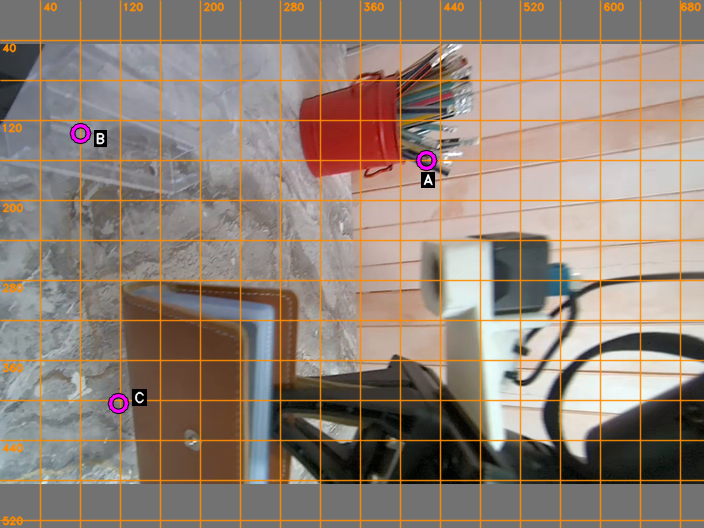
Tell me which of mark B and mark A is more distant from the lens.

mark A

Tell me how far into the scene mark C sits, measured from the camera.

17.9 cm

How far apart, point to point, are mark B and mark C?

13.6 cm

